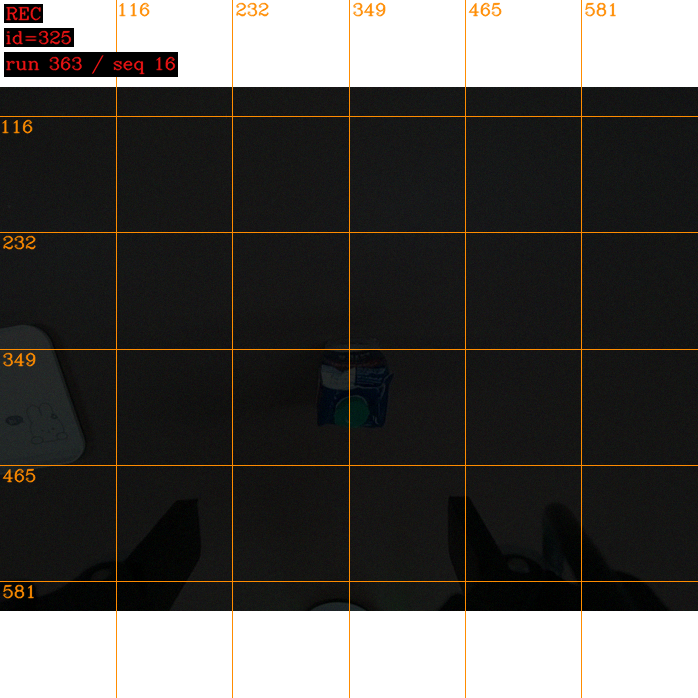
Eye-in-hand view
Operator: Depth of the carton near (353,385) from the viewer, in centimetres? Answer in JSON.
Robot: {"result_cm": 40.8}
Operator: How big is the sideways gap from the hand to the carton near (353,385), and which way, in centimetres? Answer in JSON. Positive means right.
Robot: {"right_cm": 1.5}
